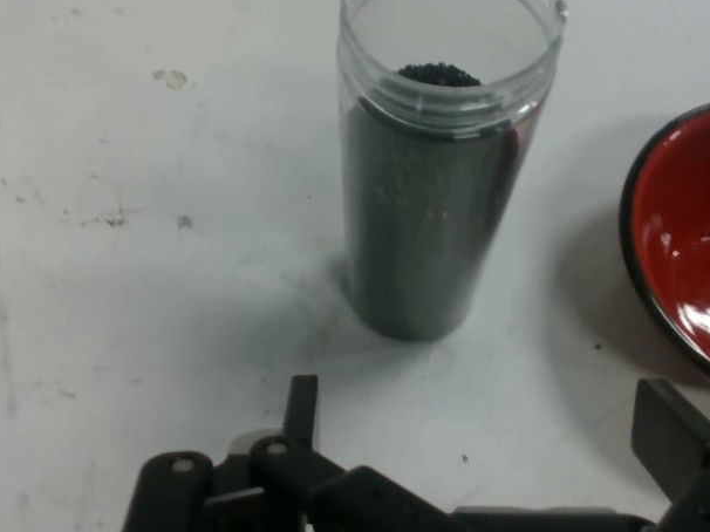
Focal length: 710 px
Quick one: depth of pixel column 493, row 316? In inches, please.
13.5 in
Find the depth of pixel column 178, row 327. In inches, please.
13.5 in
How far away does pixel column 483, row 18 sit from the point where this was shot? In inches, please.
8.3 in
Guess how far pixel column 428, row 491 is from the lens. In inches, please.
12.1 in
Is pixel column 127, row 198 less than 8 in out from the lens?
No
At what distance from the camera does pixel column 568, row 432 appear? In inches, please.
12.5 in
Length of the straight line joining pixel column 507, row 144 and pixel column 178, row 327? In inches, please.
7.7 in
